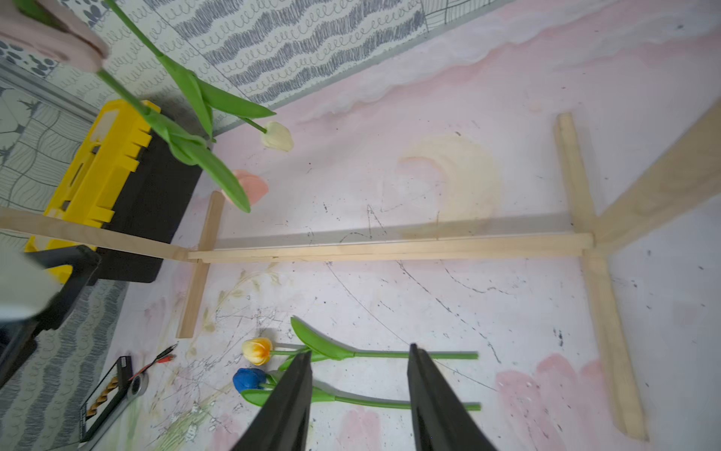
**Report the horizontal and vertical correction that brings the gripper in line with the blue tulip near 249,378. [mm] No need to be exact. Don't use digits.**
One hundred forty-eight millimetres left and two hundred forty-two millimetres down.

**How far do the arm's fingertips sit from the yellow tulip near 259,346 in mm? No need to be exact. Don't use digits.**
Three hundred sixteen millimetres.

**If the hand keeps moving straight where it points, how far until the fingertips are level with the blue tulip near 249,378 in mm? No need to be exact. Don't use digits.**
One hundred fifty-two millimetres.

